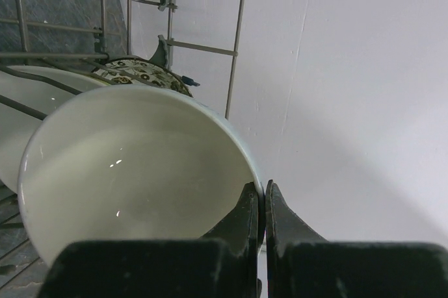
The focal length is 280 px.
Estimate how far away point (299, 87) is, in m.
0.445
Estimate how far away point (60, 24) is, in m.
0.267
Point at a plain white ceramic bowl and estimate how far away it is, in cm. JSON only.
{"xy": [138, 169], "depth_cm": 17.5}
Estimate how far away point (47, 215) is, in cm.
14.3
